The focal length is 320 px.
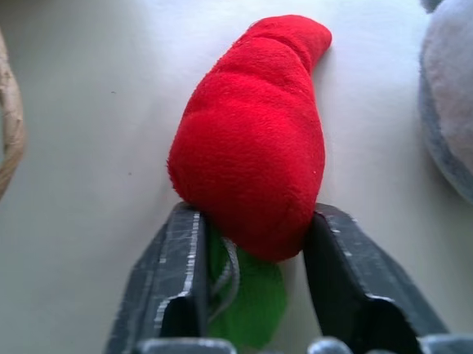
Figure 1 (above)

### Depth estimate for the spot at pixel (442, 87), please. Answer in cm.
approximately 10cm

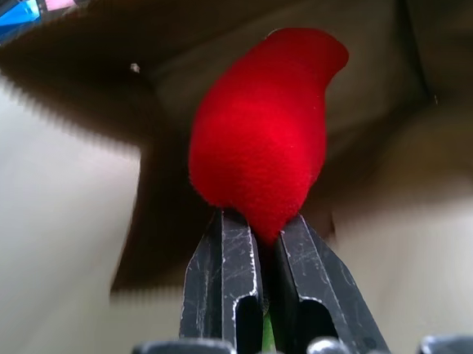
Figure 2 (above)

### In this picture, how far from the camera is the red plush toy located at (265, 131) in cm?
approximately 7cm

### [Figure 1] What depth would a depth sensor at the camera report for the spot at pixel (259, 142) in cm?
approximately 8cm

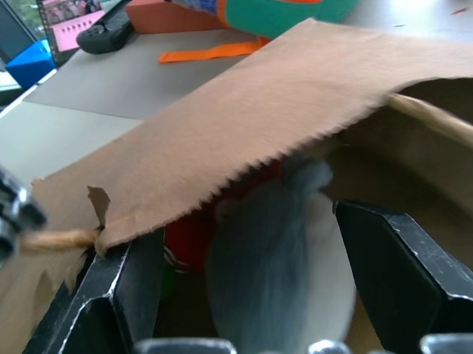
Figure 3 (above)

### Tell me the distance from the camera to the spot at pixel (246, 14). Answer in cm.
approximately 33cm

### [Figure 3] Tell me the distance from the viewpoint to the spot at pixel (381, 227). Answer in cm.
approximately 8cm

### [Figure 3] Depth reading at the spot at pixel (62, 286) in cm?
approximately 6cm

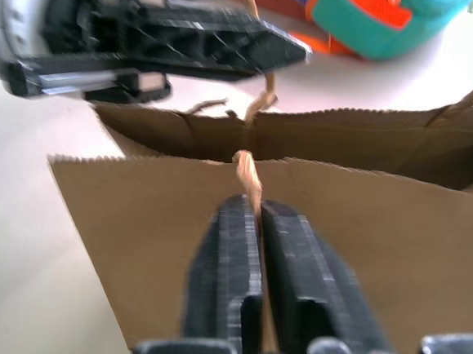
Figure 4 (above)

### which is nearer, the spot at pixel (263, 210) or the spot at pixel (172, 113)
the spot at pixel (263, 210)

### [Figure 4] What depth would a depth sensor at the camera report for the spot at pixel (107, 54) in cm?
approximately 13cm

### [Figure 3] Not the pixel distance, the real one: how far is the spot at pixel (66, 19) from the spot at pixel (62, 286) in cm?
approximately 101cm

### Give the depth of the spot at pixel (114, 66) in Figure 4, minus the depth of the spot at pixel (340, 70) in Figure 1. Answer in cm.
-2cm

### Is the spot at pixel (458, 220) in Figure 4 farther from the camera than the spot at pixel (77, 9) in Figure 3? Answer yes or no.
no

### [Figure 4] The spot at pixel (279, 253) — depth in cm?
approximately 7cm

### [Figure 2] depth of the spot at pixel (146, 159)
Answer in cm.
approximately 19cm

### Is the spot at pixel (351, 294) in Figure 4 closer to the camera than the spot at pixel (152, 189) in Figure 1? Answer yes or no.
yes

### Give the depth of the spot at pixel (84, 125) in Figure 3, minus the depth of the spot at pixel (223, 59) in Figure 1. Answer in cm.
30cm

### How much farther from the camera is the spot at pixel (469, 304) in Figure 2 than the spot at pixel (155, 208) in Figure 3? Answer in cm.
8cm

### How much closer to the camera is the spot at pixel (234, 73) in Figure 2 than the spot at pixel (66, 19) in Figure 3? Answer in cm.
76cm

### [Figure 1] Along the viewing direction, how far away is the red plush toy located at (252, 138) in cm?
approximately 8cm

